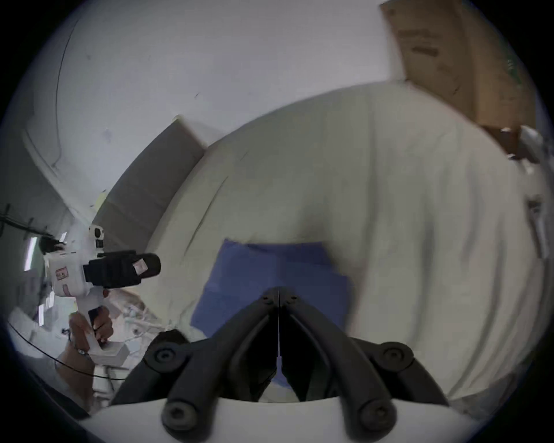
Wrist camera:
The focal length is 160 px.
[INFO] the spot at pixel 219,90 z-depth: 803 mm.
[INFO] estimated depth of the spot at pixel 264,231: 325 mm.
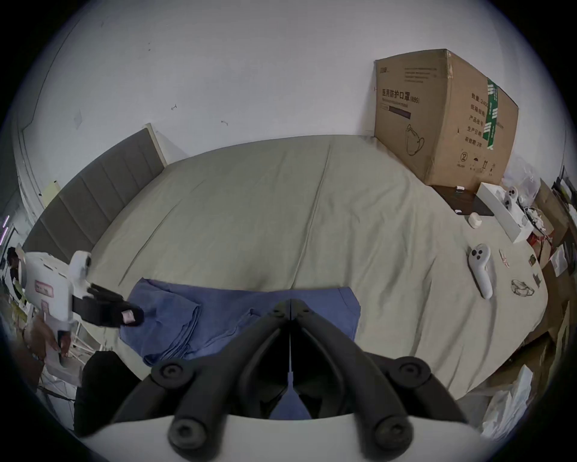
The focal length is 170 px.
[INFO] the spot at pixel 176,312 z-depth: 245 mm.
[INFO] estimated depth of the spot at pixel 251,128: 914 mm.
